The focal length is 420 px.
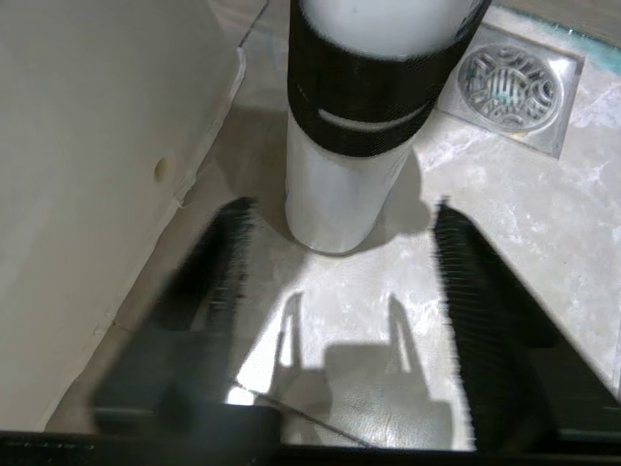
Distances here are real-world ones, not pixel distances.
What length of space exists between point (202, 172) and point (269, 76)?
10.3 cm

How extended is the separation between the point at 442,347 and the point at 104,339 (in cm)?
21.6

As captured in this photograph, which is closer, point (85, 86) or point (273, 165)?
point (85, 86)

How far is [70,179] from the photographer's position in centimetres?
19.6

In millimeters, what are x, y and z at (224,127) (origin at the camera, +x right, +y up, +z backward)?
(-68, 83, -323)

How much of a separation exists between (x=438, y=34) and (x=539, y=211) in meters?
0.235

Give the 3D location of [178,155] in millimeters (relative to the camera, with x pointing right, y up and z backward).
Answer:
(-90, 53, -281)

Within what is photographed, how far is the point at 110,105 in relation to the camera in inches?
8.12

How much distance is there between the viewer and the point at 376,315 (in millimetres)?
273

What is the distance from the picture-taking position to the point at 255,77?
342 mm

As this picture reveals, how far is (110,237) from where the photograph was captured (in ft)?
0.781

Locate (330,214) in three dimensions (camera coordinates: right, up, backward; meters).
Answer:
(0.011, 0.010, -0.219)

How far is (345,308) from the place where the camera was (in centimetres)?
27.4

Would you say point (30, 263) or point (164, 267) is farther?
point (164, 267)

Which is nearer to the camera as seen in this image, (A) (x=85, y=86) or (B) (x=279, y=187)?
(A) (x=85, y=86)

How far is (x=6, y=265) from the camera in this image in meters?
0.176

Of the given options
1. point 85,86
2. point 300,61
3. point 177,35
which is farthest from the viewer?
point 177,35

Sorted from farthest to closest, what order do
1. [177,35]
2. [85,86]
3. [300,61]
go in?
[177,35], [85,86], [300,61]

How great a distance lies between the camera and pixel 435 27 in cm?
10.9

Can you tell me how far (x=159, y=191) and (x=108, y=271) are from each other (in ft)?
0.198

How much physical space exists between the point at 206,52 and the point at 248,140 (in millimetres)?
68

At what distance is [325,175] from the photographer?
18.0 centimetres

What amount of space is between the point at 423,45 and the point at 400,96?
0.018 meters
